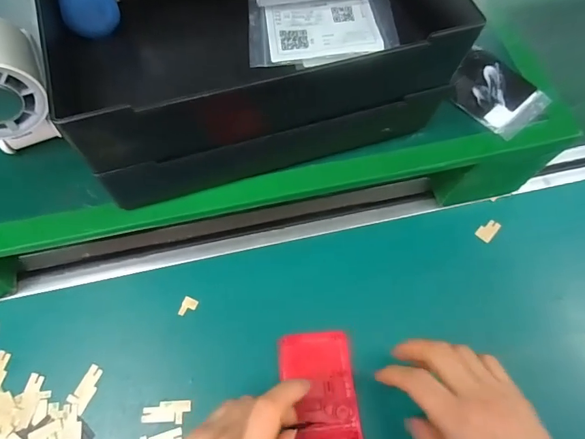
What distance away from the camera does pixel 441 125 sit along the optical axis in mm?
356

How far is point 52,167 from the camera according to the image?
1.043 ft

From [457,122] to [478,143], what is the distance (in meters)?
0.026

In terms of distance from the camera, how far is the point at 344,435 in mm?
347

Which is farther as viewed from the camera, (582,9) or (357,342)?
(582,9)

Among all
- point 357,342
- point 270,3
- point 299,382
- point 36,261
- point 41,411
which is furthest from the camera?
point 357,342

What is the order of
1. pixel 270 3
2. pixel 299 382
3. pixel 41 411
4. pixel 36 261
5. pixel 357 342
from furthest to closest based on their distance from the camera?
pixel 357 342 > pixel 36 261 > pixel 41 411 > pixel 270 3 > pixel 299 382

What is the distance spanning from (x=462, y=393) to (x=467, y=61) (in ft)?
0.926

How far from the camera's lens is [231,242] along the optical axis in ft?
1.364

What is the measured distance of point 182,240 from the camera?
408 millimetres

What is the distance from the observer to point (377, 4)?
12.55 inches

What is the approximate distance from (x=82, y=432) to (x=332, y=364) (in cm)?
21.5

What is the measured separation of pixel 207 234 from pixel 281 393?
7.88 inches

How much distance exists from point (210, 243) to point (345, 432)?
20.7 cm

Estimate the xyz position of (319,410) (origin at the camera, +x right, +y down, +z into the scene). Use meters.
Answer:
(0.022, 0.162, 0.357)

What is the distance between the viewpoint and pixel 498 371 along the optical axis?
11.84 inches

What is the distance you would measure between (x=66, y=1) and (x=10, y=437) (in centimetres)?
33.7

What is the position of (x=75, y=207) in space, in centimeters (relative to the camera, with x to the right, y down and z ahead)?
(-16.3, -0.9, 30.6)

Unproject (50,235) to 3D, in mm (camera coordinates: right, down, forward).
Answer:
(-180, 12, 304)

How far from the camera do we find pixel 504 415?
0.274 metres

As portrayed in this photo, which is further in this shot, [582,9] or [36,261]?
[582,9]

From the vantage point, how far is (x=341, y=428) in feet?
1.146
